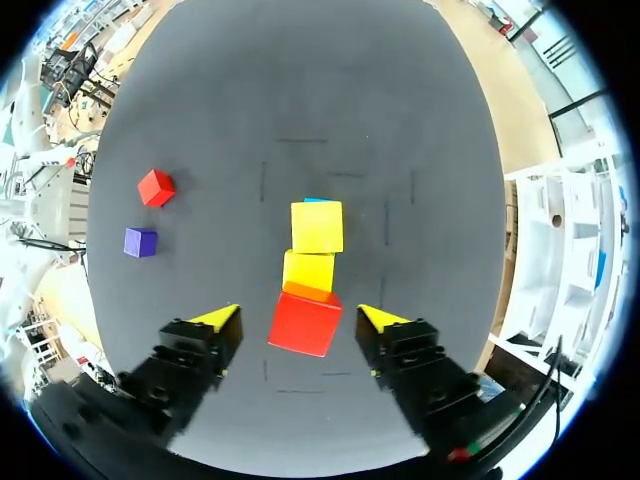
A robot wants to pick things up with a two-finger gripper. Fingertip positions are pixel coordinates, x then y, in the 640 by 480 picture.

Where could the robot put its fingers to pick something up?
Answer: [[160, 211], [162, 168]]

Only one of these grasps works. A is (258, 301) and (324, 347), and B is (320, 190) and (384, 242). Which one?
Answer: A

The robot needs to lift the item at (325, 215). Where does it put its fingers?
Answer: [[257, 266], [366, 279]]

